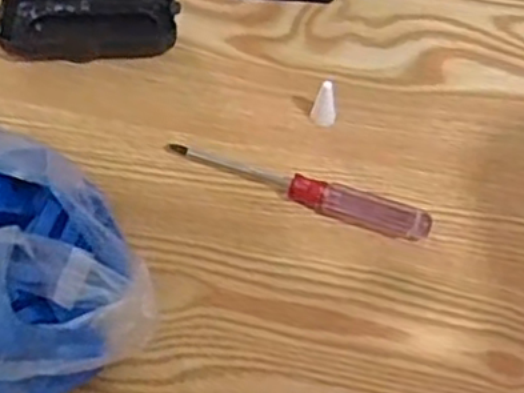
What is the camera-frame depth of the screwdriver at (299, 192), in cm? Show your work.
Edge pixels: (166, 149), (430, 232)
True size across the line of sight ~ 15.6 cm
Apparent size = sqrt((430 - 166)**2 + (232 - 149)**2) = 277 px
Focal length ~ 830 px
Depth = focal length * true size / apparent size = 830 * 15.6 / 277 = 46.7 cm
